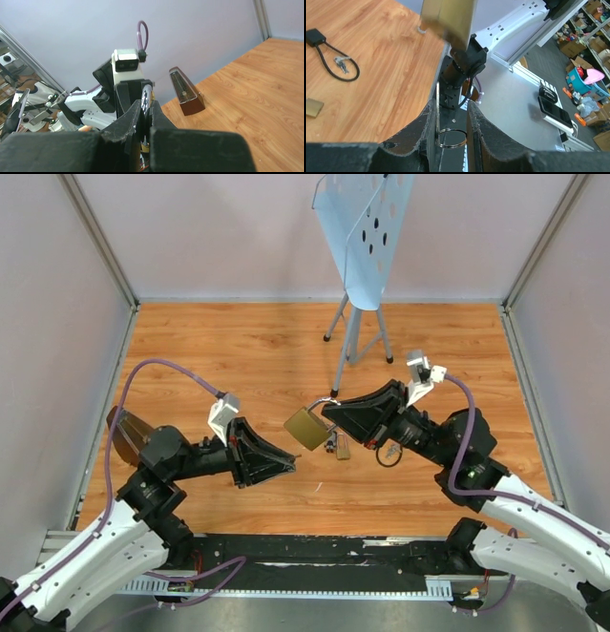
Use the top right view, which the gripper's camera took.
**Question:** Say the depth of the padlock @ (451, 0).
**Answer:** 96 mm

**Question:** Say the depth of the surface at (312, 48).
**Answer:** 421 mm

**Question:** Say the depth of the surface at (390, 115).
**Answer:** 431 mm

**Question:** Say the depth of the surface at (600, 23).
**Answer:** 4355 mm

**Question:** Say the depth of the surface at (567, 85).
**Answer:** 3585 mm

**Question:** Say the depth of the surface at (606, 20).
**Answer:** 4249 mm

